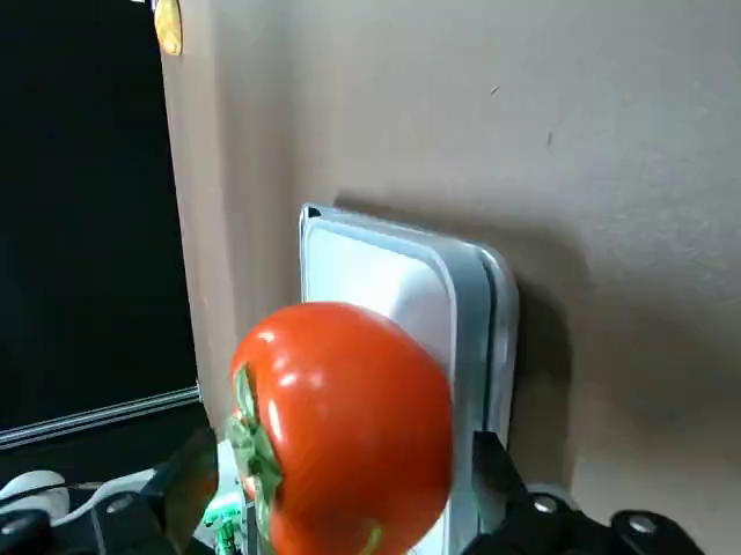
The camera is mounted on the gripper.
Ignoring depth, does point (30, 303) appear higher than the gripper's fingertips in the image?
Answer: Yes.
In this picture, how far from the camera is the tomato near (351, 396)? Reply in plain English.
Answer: Looks like 12.7 cm.
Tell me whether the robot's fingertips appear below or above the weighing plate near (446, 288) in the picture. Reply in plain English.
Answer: In the picture, the robot's fingertips are below the weighing plate near (446, 288).
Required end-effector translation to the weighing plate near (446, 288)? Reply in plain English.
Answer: Travel 3.3 cm right, 5.2 cm up and 0.1 cm forward.
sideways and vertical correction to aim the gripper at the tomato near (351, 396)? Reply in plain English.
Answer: Approximately 0.3 cm right and 2.5 cm up.
